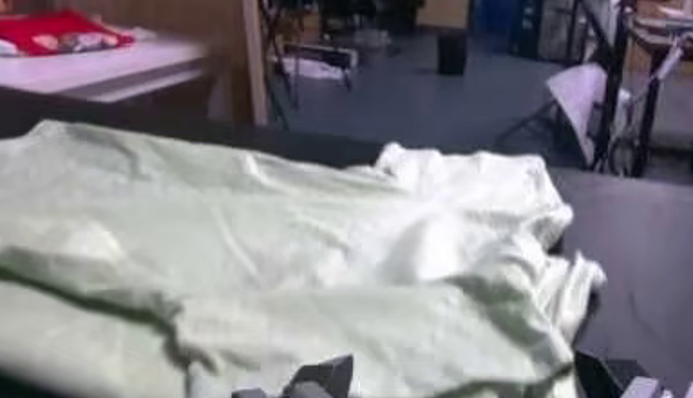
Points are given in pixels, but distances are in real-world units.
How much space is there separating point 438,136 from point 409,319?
3.243m

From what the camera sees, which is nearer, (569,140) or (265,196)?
(265,196)

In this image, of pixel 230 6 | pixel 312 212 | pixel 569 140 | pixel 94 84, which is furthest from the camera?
pixel 569 140

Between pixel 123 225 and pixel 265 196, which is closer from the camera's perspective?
pixel 123 225

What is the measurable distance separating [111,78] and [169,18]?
0.666 m

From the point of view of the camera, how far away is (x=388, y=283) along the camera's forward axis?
1.203 ft

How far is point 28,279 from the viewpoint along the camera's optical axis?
34.4cm

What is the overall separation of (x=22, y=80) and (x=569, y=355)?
2.885ft

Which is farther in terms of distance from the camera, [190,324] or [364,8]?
[364,8]

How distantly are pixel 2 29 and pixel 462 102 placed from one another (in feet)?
11.528

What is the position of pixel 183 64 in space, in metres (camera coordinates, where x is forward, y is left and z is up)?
(1.186, 0.298, 0.251)

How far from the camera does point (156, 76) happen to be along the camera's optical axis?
112.8cm

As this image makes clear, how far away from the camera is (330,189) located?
50.2 centimetres

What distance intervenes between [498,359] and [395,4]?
719.8 centimetres

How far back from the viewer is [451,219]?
0.447 meters

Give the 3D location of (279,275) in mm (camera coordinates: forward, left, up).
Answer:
(380, 40, -48)

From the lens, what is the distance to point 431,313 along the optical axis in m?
0.302

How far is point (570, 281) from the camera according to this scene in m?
0.343

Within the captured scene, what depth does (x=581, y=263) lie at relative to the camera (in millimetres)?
358

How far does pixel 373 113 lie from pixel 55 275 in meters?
3.698

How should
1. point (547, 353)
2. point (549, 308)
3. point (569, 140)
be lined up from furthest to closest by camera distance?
point (569, 140)
point (549, 308)
point (547, 353)

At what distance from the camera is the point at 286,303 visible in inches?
12.38

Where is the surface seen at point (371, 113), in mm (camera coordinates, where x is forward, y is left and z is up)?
(3965, -181, 560)
